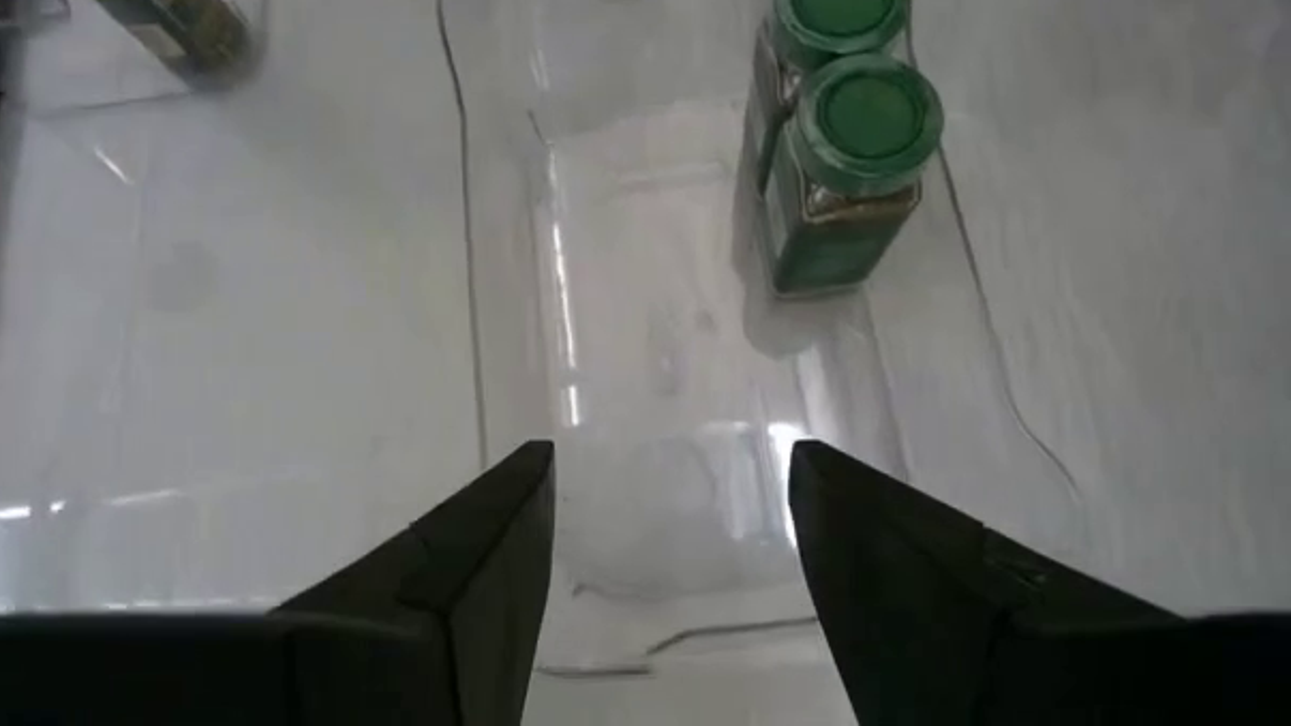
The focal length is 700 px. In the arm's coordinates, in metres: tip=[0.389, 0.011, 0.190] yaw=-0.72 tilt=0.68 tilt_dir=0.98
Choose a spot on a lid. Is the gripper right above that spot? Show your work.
Lid: pixel (842, 1)
Going straight down, the gripper lands at: (688, 538)
Offset right in the picture ≈ 0.058 m
Offset up in the picture ≈ 0.164 m
Picture right, in the arm's axes = (cos(yaw), sin(yaw)) = (cos(-0.72), sin(-0.72)) = (0.752, -0.659)
Picture up, in the arm's axes = (-sin(yaw), cos(yaw)) = (0.659, 0.752)
Move = offset right × picture right + offset up × picture up = 0.058 × (0.752, -0.659) + 0.164 × (0.659, 0.752) = (0.152, 0.085) m
Target = tip + move = (0.389, 0.011) + (0.152, 0.085) = (0.541, 0.096) m
Distance to move = √(0.152² + 0.085²) = 0.174 m
Lined up (within 0.02 m)? 0.174 ≥ 0.02, so no
